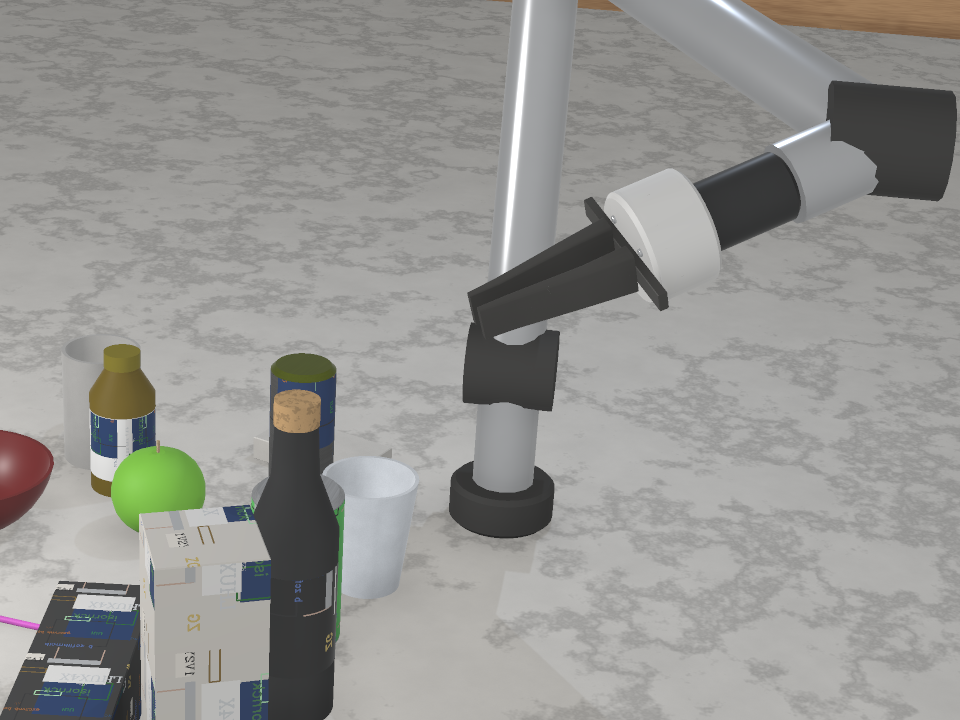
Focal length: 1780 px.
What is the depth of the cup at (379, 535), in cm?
137.3
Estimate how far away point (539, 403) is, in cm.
143.1
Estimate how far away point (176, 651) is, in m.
1.058
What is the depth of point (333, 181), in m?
2.335
